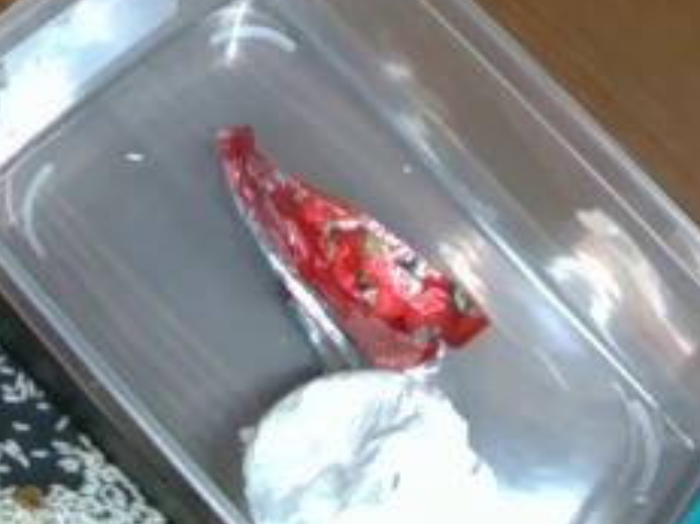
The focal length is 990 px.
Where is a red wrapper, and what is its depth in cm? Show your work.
Position in the image: (359, 274)
Endpoints: (300, 302), (364, 217)
Size in pixels = sqrt((364 - 300)^2 + (302 - 217)^2) = 106 px
Real size: about 4.3 cm
Distance from the camera = focal length * real size / size in pixels = 990 * 4.3 / 106 = 40.2 cm
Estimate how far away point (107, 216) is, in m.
0.414
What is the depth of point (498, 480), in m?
0.411
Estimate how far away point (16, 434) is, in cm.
37.8
